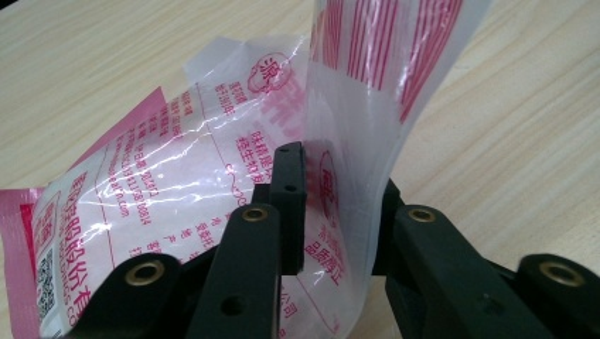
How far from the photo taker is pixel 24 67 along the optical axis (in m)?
0.241

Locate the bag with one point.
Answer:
[212,163]

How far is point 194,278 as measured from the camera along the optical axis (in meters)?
0.064

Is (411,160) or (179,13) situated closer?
(411,160)

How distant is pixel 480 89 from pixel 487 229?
0.069 metres

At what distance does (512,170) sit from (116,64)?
24.9 centimetres

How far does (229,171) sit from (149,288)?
0.076 meters

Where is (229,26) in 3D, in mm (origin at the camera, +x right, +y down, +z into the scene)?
(-48, -98, 209)

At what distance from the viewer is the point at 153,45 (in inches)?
8.58

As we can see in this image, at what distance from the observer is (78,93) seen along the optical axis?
0.211 m

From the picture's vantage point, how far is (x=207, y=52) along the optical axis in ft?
0.648

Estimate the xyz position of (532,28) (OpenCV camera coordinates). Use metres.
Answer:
(0.119, -0.072, 0.155)

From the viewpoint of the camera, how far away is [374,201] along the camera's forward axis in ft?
0.247

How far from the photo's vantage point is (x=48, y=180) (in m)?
0.179

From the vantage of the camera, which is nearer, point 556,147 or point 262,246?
point 262,246

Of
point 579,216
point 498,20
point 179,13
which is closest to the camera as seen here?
point 579,216

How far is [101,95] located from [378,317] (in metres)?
0.214

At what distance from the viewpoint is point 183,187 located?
0.123 m
